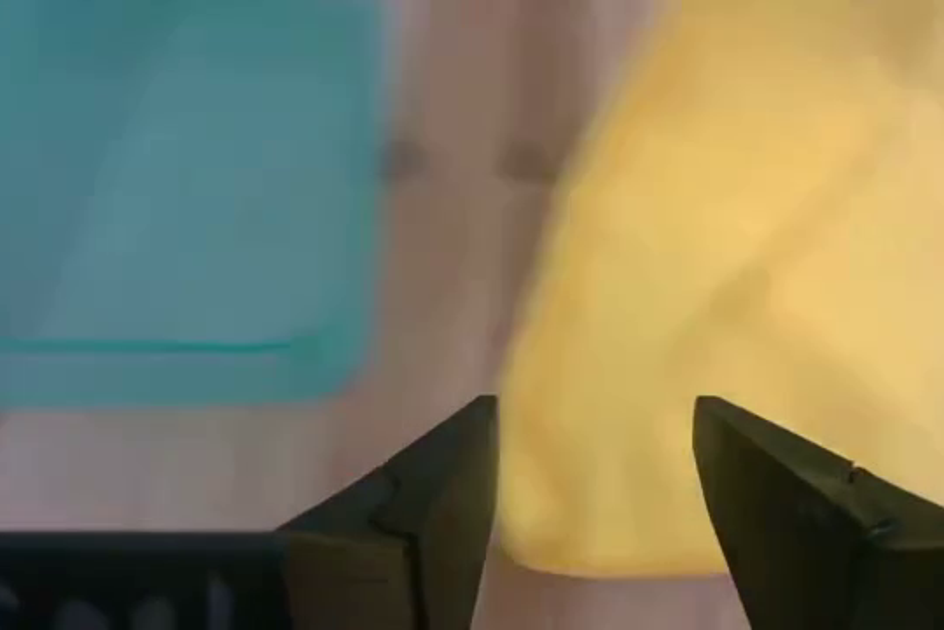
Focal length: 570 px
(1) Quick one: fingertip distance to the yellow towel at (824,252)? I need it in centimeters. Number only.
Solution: 15.6
